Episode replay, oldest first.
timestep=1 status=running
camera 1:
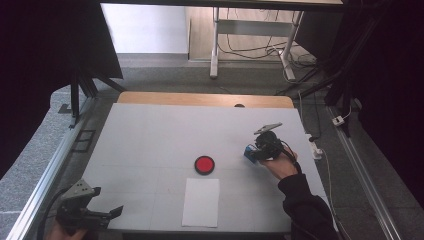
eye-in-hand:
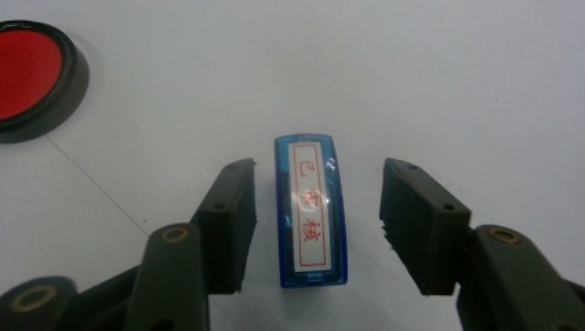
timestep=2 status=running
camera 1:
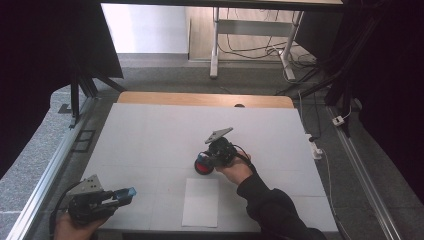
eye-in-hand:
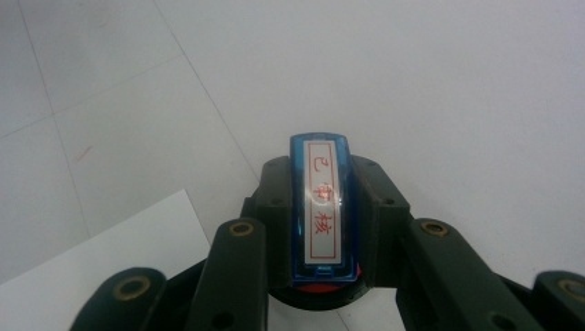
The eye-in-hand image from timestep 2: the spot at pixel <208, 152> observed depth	17.4 cm.
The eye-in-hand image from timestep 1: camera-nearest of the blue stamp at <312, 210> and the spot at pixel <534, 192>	The blue stamp at <312, 210>.
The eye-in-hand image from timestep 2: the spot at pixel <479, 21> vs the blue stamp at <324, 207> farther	The spot at pixel <479, 21>.
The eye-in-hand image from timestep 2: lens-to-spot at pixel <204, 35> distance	21.2 cm.
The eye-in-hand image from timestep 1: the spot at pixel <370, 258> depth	13.6 cm.
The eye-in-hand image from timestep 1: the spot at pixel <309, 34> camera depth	17.9 cm.
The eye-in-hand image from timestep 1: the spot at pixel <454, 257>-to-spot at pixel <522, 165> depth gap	8.2 cm.
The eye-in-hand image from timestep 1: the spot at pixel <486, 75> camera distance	17.1 cm.
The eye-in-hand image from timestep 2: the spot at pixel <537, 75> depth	18.3 cm.
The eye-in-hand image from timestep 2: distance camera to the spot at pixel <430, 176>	16.0 cm.
